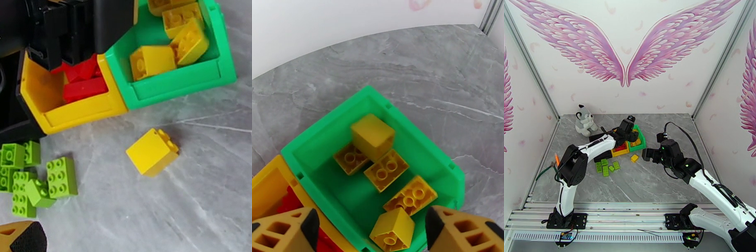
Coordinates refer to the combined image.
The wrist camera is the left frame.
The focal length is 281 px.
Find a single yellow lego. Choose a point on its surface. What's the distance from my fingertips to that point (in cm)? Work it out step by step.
Where the fingertips would meet: pixel (164, 241), depth ≈ 9.0 cm
Single yellow lego: pixel (152, 151), depth ≈ 27.6 cm
Forward = object depth − fingertip depth = 27.6 − 9.0 = 18.6 cm
Right of the fingertips ≈ -0.7 cm
Down from the fingertips ≈ -0.1 cm
Straight-line distance = √(forward² + right² + down²) = √(18.6² + (-0.7)² + (-0.1)²) = 18.6 cm
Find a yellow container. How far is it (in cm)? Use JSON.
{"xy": [76, 105], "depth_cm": 31.3}
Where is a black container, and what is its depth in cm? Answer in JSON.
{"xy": [3, 115], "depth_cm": 40.0}
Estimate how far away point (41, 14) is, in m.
0.15
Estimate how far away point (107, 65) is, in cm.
28.1
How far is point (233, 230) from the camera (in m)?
0.25
